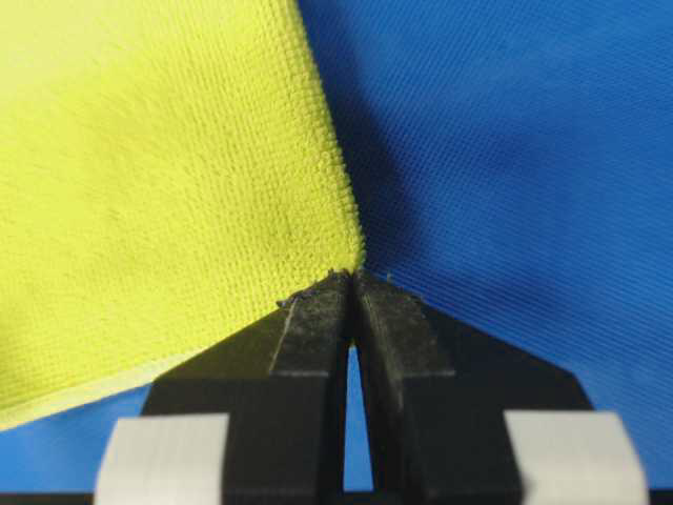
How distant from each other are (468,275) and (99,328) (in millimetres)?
104

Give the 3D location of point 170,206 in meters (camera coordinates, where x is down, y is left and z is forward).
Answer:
(-0.015, 0.044, 0.187)

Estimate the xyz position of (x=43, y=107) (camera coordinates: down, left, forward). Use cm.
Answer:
(-4.3, 8.0, 19.0)

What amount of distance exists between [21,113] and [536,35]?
14.4 centimetres

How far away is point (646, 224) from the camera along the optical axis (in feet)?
0.62

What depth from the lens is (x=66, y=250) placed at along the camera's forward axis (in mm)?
191

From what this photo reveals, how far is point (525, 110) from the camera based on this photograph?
0.19 m

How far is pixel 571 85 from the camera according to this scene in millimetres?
185

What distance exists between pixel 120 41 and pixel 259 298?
0.263ft

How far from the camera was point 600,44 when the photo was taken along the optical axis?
0.18 m

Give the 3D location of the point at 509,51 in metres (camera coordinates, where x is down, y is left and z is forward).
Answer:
(-0.057, -0.048, 0.186)

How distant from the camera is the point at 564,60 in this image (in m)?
0.18

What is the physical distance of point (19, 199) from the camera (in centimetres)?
19.2

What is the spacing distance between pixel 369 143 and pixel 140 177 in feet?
0.21

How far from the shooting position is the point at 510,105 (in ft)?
0.61

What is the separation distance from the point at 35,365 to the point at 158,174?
65mm

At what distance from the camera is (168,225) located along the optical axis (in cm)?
18.7
